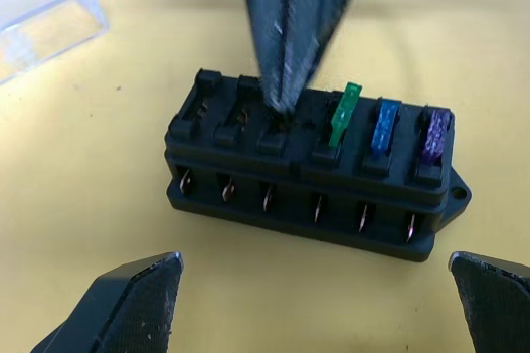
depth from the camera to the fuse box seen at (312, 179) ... 12.9 centimeters.
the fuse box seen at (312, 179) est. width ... 5.3 centimeters.
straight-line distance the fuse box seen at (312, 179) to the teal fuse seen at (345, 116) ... 2.3 centimeters.
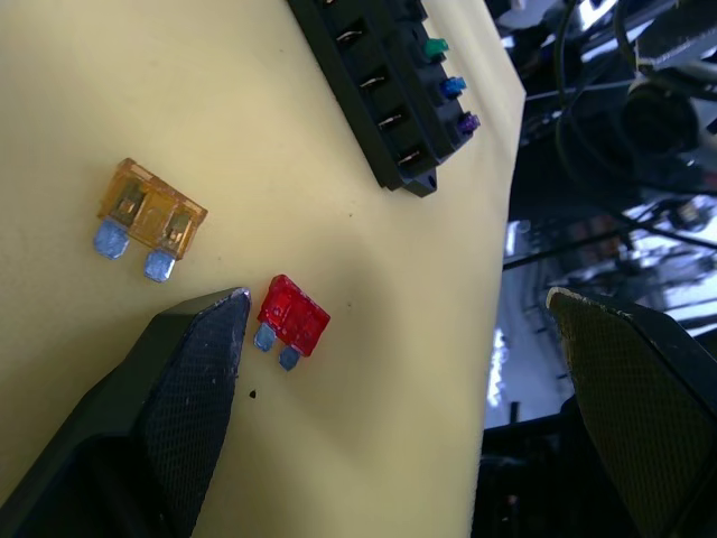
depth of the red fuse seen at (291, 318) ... 10.8 centimeters.
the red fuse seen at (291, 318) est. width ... 1.7 centimeters.
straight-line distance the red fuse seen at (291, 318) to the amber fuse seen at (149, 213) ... 4.0 centimeters.
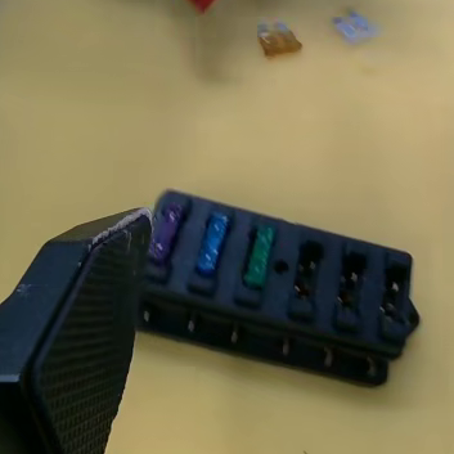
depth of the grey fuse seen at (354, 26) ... 25.8 centimeters.
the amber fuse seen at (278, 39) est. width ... 1.8 centimeters.
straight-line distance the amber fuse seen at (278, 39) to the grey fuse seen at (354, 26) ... 4.5 centimeters.
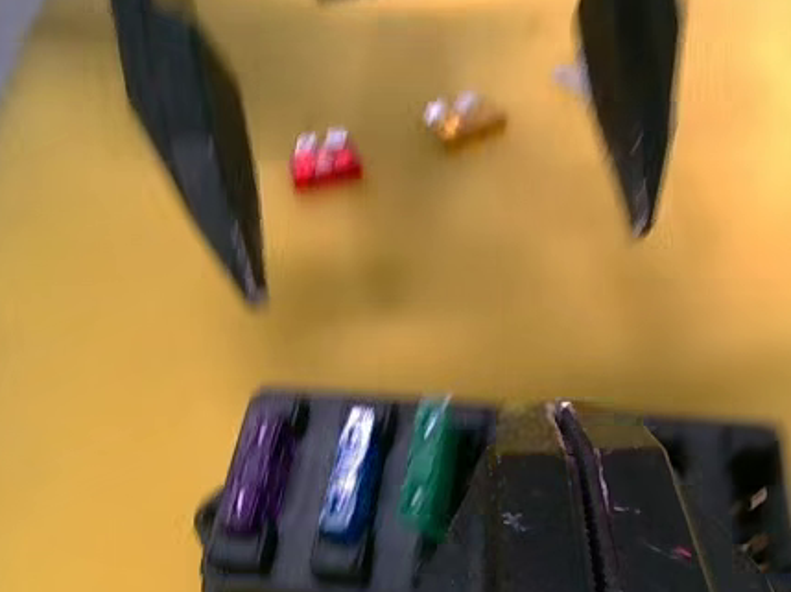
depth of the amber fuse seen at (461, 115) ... 20.4 centimeters.
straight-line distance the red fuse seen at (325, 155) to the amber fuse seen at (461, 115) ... 4.1 centimeters.
